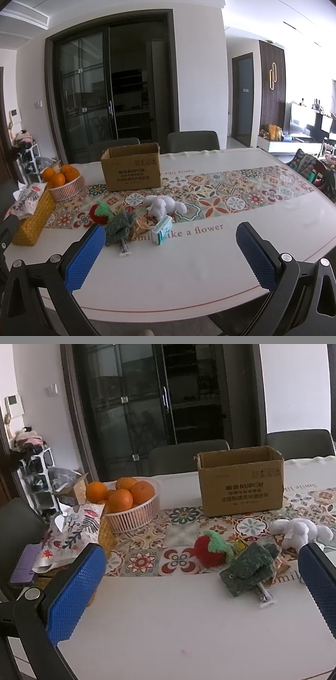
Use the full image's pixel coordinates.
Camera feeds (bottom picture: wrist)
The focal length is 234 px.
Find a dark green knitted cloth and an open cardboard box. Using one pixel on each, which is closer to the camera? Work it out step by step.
Dark green knitted cloth: pixel (251, 569), depth ≈ 39.9 cm
Open cardboard box: pixel (240, 481), depth ≈ 61.2 cm
Comparison: 39.9 < 61.2
Closer to the camera: dark green knitted cloth
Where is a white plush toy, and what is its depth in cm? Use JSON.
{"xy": [299, 532], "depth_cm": 46.0}
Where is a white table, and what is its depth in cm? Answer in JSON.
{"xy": [189, 638], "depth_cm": 32.4}
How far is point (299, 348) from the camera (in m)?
1.485
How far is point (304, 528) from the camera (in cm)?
45.9
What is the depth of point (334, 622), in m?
0.068
